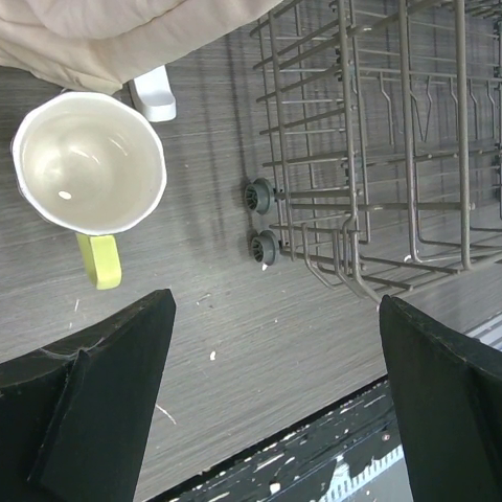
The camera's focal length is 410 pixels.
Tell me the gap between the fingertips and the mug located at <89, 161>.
approx 243 mm
